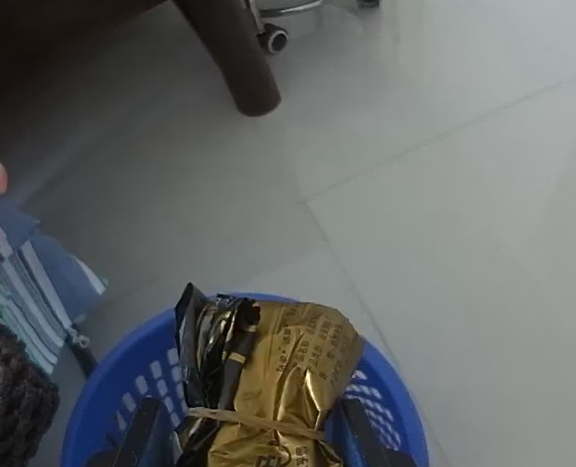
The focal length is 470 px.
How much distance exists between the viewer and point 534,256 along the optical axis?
0.544 metres

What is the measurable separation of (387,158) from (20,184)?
2.104 feet

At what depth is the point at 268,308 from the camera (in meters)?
0.117

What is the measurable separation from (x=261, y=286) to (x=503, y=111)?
1.483 feet

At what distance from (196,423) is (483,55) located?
80.5cm

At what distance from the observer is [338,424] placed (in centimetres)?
10.4

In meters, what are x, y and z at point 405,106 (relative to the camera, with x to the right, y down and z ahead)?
(0.180, -0.196, 0.693)

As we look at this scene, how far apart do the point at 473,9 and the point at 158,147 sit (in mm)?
640

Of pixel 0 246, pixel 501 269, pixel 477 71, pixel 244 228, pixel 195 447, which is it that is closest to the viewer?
pixel 195 447

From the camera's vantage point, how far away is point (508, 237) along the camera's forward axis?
0.563 metres

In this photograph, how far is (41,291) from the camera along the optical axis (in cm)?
46.4

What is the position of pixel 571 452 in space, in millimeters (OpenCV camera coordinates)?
(327, 232, 423)

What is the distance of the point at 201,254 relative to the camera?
24.64 inches

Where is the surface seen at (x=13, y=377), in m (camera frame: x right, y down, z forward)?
(-0.087, 0.044, 0.127)

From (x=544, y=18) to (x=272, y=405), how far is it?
955mm

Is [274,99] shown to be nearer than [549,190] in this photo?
No

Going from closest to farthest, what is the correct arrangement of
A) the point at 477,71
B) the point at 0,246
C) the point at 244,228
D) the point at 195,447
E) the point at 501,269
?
1. the point at 195,447
2. the point at 0,246
3. the point at 501,269
4. the point at 244,228
5. the point at 477,71

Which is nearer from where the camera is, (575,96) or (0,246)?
(0,246)

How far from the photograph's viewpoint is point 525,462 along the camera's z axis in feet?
1.414

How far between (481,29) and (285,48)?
0.360m

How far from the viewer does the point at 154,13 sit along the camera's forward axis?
957 mm

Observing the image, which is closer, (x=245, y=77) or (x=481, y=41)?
(x=245, y=77)

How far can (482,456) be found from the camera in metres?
0.445
